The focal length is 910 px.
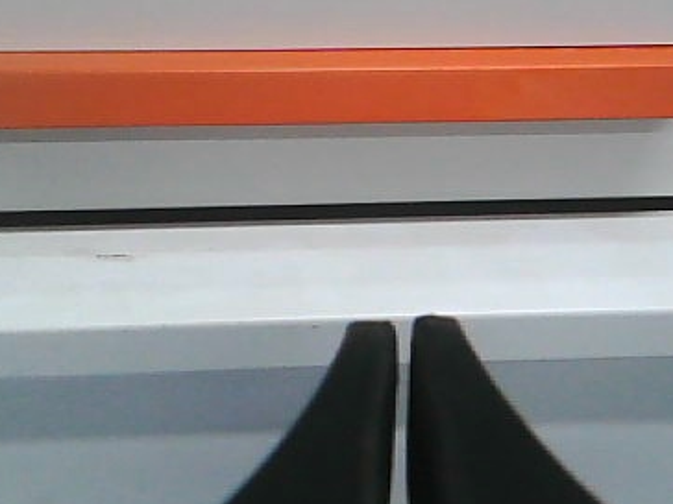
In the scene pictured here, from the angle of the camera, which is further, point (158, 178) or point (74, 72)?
point (158, 178)

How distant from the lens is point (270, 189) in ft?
1.21

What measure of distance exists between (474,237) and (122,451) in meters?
0.16

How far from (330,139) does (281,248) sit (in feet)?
0.15

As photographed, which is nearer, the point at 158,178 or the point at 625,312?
the point at 625,312

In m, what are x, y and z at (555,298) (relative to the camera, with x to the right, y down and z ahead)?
(0.081, 0.017, 0.333)

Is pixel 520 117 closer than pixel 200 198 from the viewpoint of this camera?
Yes

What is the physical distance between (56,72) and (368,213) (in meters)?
0.13

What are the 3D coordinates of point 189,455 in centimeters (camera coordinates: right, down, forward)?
(-5.5, 7.6, 36.0)

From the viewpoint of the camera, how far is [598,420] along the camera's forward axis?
354 millimetres

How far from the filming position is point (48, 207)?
1.209 feet

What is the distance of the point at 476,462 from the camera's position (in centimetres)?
8.4

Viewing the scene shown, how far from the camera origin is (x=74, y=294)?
33.7cm

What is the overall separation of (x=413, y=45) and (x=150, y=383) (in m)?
0.16

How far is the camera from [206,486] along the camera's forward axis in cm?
36.6

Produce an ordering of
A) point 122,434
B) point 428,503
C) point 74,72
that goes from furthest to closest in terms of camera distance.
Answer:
point 122,434 > point 74,72 > point 428,503

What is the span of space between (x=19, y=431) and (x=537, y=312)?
0.636 ft

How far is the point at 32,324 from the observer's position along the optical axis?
0.33 m

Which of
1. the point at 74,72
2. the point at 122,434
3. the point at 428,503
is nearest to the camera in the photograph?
the point at 428,503

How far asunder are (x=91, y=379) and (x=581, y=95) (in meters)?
0.21

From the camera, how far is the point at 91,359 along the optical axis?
331 mm

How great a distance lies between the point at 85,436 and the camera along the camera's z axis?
0.35 meters

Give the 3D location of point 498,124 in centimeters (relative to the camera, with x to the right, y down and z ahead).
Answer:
(6.4, -5.0, 35.2)
